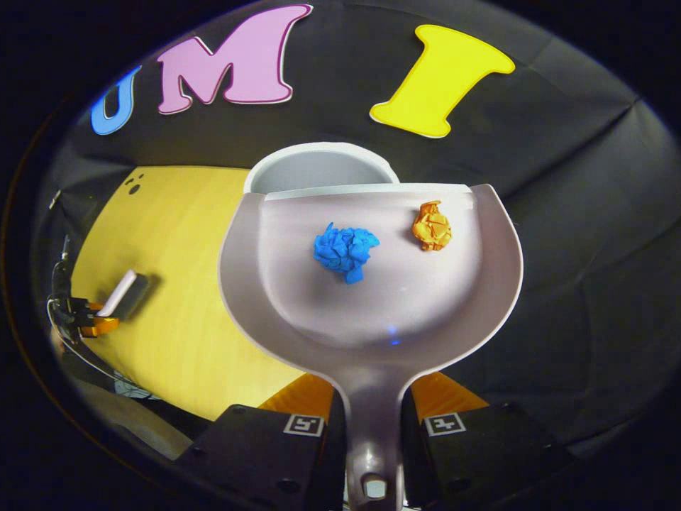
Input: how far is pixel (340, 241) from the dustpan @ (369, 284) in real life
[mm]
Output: about 42 millimetres
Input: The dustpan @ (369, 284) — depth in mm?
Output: about 166 millimetres
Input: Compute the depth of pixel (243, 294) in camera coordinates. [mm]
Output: about 149 millimetres
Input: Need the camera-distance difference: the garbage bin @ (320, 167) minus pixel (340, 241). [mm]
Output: about 223 millimetres
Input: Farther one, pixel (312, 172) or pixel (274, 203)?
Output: pixel (312, 172)
